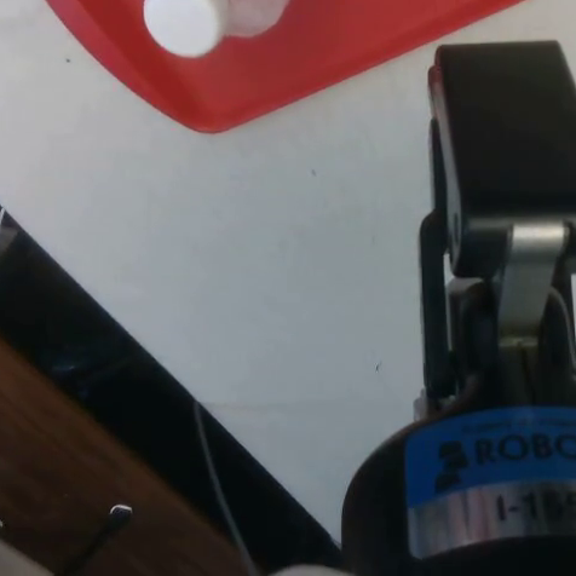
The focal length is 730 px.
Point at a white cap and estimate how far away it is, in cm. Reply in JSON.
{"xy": [188, 24], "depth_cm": 29.5}
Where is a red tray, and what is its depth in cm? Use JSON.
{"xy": [328, 38], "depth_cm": 52.7}
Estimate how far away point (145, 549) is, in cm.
120.4
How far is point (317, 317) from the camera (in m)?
0.735
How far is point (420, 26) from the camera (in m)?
0.511
